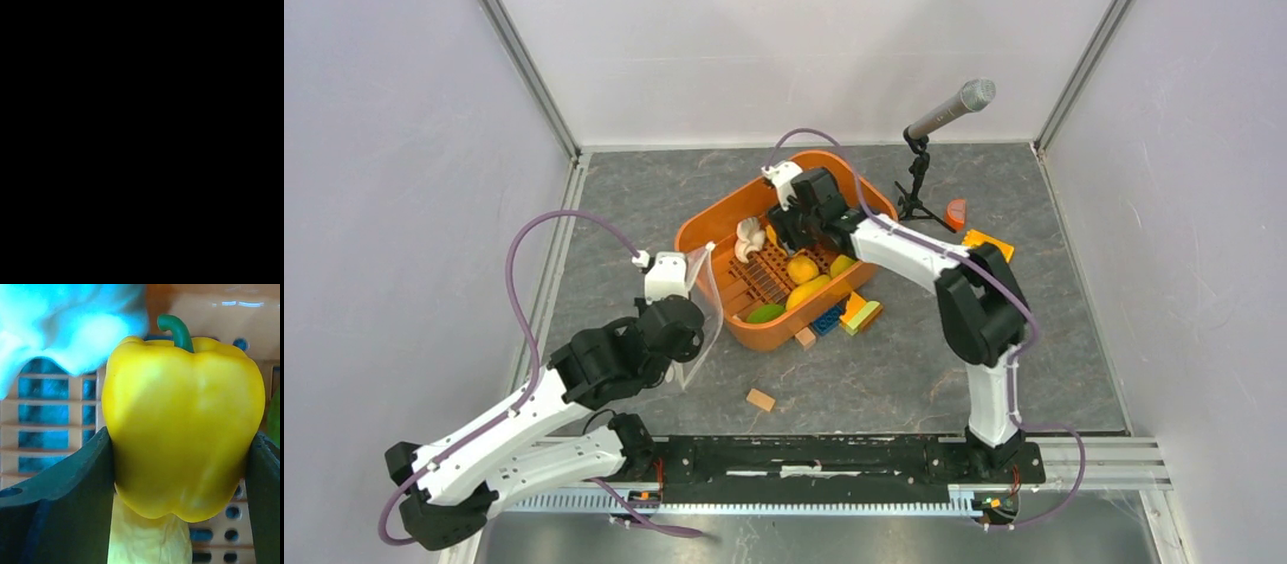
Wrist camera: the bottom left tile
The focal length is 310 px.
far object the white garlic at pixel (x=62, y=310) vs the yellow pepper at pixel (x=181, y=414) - The white garlic
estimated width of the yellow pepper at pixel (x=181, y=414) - 6cm
